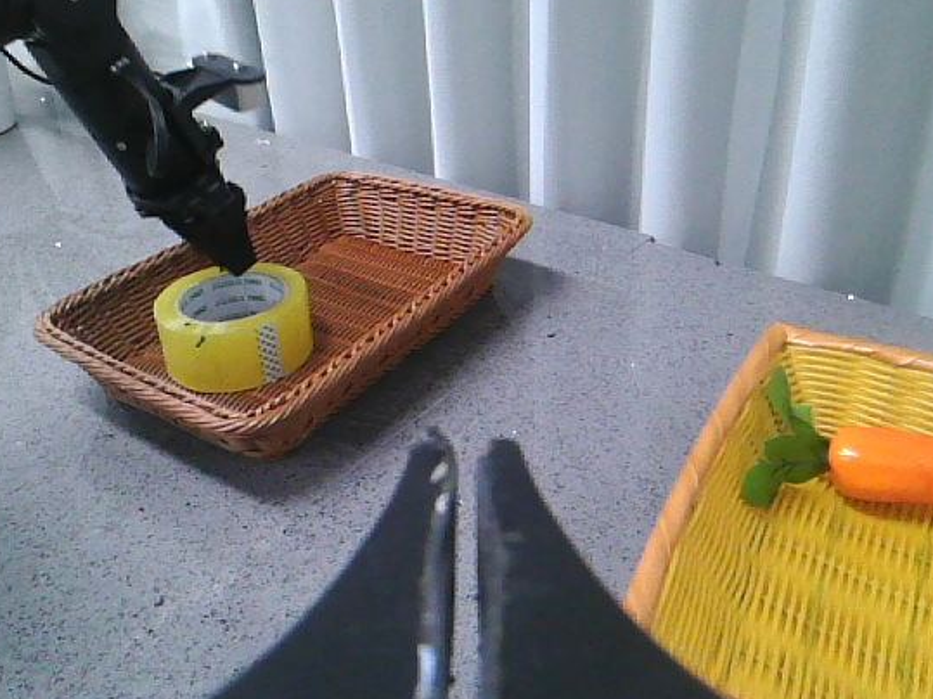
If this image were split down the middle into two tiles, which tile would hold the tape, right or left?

Left

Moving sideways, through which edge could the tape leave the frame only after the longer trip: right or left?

Right

